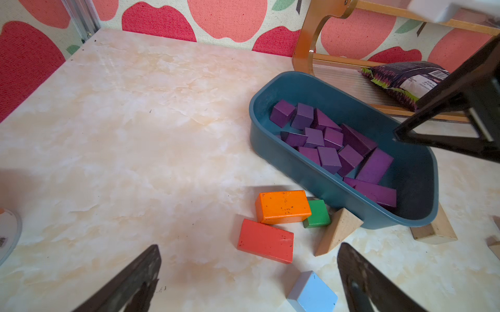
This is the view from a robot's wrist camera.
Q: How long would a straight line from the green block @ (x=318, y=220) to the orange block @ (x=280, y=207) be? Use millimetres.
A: 53mm
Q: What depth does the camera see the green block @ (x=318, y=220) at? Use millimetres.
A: 213mm
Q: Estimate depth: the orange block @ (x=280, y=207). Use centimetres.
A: 20cm
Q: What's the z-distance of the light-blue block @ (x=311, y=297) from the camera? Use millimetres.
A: 159mm
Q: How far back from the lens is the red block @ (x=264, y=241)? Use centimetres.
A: 19cm
